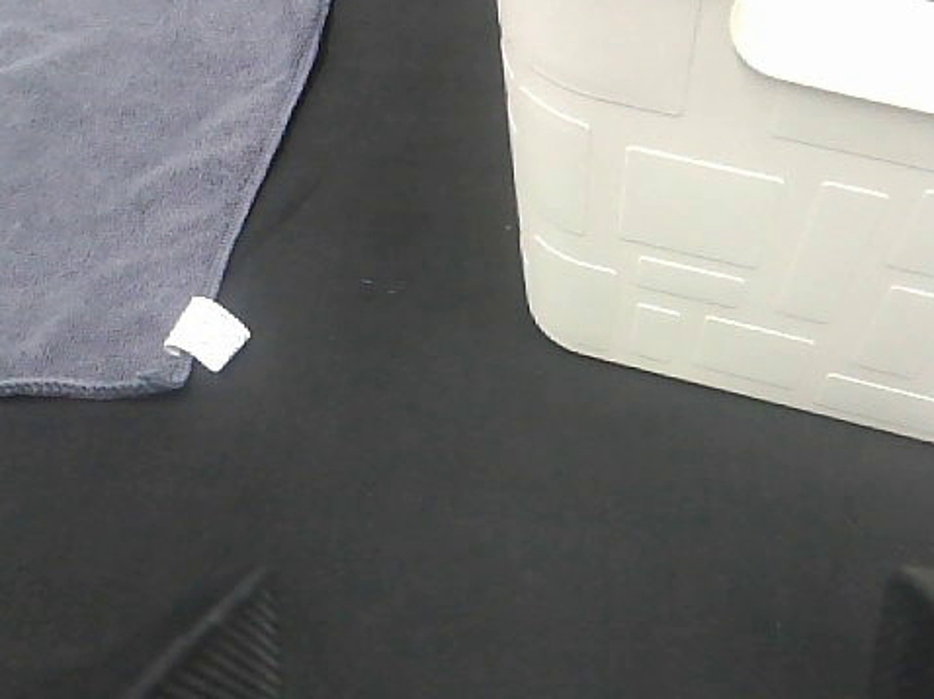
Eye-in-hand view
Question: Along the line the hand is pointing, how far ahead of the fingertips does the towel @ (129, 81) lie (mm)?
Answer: 392 mm

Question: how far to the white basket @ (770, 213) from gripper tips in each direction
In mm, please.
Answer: Right 61 mm / up 16 mm / forward 186 mm

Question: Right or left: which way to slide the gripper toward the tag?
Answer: Left

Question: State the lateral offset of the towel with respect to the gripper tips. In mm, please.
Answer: Left 205 mm

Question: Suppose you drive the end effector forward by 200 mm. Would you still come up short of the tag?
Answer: Yes

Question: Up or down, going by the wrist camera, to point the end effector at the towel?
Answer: Up

